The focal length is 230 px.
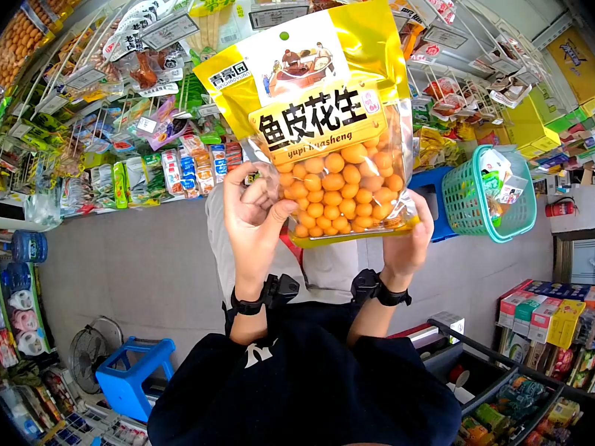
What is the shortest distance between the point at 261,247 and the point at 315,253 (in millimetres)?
375

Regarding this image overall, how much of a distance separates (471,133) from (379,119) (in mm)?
1042

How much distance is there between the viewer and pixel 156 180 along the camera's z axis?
845mm

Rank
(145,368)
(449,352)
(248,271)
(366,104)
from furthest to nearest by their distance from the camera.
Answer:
1. (449,352)
2. (145,368)
3. (248,271)
4. (366,104)

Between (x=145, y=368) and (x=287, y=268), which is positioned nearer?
(x=287, y=268)

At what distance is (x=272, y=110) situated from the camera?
6.61 inches

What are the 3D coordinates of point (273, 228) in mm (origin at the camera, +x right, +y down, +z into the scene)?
(-25, 6, 235)

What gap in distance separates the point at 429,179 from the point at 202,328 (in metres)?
1.344

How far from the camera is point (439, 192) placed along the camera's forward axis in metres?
0.768

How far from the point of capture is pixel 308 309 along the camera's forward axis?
1.572 feet

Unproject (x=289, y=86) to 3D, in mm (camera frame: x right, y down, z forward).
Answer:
(-6, -106, 156)

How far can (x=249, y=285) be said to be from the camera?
0.264 metres

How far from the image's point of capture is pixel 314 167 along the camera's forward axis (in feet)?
0.647

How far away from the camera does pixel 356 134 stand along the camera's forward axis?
16.7 centimetres

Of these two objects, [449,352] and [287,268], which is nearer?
[287,268]

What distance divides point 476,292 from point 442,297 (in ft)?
0.926

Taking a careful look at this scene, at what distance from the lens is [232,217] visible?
228mm

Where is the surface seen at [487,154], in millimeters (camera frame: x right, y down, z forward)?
(633, -225, 539)

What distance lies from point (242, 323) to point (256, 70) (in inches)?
14.27

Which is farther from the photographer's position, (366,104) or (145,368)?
(145,368)

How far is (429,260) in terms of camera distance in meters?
1.171

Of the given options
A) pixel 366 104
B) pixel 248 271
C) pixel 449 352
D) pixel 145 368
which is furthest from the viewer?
pixel 449 352

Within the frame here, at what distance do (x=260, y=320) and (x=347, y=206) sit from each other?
10.09 inches
